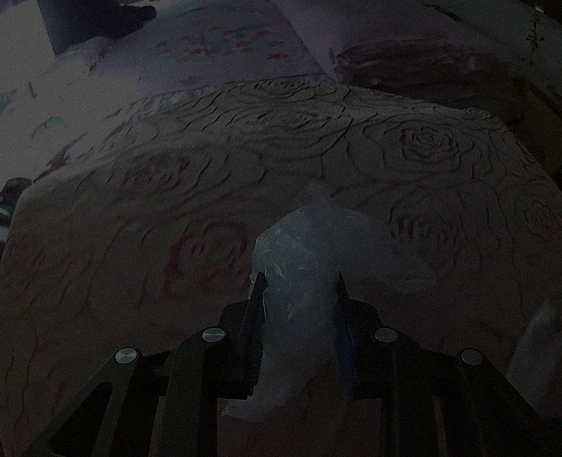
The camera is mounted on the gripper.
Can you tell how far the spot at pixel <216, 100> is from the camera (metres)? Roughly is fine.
0.32

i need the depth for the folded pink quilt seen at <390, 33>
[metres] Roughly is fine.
0.56

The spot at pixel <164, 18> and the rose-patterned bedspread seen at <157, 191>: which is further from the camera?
spot at pixel <164, 18>

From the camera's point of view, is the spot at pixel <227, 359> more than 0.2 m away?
No.

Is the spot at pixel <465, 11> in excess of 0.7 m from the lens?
Yes.

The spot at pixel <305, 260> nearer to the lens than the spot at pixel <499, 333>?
Yes.

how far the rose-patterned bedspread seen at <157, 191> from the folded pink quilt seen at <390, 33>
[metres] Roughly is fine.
0.68

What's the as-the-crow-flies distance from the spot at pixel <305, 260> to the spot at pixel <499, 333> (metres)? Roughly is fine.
0.16

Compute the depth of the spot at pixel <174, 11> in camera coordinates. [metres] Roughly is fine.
1.13

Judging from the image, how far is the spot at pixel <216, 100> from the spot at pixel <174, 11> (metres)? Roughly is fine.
1.38

